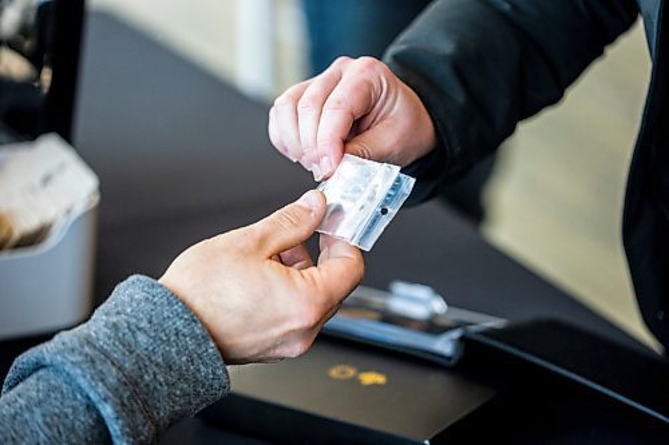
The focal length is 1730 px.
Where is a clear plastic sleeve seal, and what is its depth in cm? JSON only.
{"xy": [363, 199], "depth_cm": 78.6}
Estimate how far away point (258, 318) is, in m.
0.729
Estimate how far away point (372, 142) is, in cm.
87.9
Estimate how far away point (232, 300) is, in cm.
72.9
